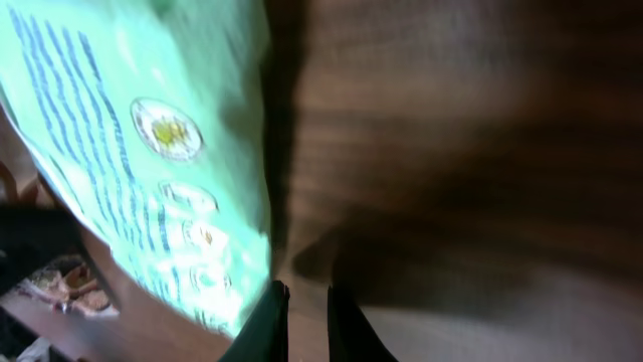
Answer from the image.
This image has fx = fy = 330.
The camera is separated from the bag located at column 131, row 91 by 6.5 centimeters.
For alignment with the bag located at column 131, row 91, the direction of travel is left.
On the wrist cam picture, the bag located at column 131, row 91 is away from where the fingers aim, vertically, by 6.0 centimeters up.
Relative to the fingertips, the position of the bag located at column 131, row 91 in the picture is higher.
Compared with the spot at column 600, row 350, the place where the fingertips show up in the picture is higher.
